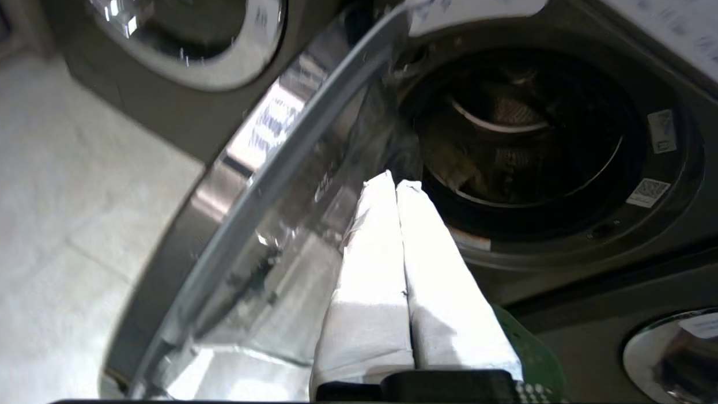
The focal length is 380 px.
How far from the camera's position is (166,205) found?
1.046 metres

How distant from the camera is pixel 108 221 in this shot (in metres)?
0.976

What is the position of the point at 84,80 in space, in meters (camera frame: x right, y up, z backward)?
(-0.786, 0.348, -1.064)

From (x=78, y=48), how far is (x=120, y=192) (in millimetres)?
383

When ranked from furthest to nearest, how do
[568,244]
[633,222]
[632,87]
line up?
[568,244], [633,222], [632,87]

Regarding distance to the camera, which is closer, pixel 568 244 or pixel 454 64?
pixel 454 64

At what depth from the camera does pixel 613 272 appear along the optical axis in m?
0.752

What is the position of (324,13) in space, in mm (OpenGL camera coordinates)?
(-55, 297, -592)

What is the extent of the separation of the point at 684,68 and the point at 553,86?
154 mm

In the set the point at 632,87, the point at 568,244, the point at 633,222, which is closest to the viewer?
the point at 632,87

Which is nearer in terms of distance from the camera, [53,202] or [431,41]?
[431,41]

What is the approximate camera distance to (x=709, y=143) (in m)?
0.473

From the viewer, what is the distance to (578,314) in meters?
0.865

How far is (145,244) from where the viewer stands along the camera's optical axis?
0.978 meters

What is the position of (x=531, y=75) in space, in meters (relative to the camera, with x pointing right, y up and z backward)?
(0.253, 0.187, -0.551)

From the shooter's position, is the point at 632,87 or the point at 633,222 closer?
the point at 632,87

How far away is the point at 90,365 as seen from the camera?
82.0 centimetres

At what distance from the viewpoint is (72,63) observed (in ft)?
3.389

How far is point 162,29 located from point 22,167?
567 mm

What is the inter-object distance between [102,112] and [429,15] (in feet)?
3.418

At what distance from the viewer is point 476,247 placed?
83.4 cm

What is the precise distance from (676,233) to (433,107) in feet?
1.450

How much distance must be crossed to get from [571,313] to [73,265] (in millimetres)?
1213
